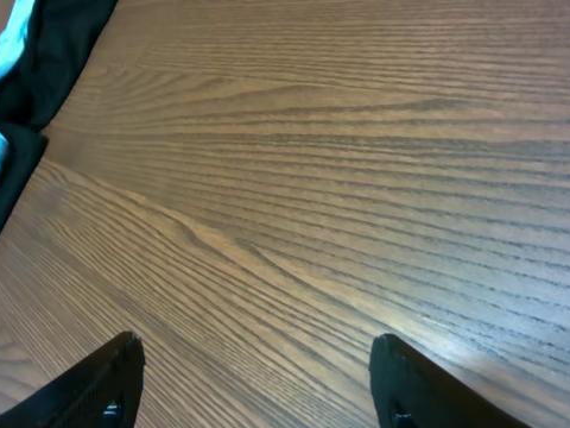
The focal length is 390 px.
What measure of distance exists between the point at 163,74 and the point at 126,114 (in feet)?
0.178

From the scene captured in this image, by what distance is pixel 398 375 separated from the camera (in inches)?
3.14

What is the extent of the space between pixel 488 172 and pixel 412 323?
3.35 inches

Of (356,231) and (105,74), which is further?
(105,74)

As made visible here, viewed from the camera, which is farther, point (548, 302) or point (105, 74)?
point (105, 74)

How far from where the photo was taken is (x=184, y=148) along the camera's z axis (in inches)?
12.36

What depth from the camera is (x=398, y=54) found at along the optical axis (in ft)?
0.827

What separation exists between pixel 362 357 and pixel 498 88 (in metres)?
0.160

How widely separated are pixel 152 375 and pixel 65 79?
37.9 cm

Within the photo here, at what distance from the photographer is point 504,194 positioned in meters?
0.195

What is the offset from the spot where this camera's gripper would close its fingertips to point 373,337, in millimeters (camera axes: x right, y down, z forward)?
(52, 28, 103)

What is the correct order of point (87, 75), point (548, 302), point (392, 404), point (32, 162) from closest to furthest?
point (392, 404) → point (548, 302) → point (32, 162) → point (87, 75)

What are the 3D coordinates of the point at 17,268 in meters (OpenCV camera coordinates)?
(-0.271, 0.055, 0.367)

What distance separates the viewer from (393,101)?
9.49 inches

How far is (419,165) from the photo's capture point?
0.219 metres

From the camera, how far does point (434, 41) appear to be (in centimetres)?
24.4

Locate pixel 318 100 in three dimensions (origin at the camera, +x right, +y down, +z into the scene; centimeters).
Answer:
(2.3, -7.8, 26.7)

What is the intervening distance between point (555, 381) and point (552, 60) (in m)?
0.156

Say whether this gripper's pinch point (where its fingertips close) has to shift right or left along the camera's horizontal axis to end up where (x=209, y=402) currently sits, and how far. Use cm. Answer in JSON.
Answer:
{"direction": "left", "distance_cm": 3.7}

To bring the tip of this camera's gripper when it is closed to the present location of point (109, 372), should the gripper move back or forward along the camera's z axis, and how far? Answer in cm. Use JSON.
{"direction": "back", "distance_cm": 2.2}

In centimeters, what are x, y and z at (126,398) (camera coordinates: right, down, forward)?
(-3.5, 4.1, 8.2)

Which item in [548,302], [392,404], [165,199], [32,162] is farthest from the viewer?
[32,162]

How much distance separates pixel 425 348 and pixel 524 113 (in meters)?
0.129

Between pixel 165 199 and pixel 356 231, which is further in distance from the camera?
pixel 165 199

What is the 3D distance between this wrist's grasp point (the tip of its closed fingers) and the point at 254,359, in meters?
0.136

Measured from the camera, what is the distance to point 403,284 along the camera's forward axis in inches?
7.89

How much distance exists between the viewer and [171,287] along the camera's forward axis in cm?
26.7
